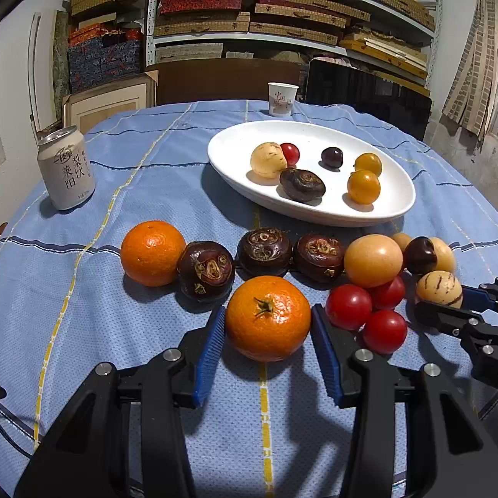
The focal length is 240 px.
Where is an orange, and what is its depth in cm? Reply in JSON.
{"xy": [267, 318], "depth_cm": 10.4}
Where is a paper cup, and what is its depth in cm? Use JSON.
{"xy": [282, 99], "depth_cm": 46.4}
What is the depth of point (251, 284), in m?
0.118
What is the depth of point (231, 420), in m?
0.100
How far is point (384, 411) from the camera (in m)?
0.049
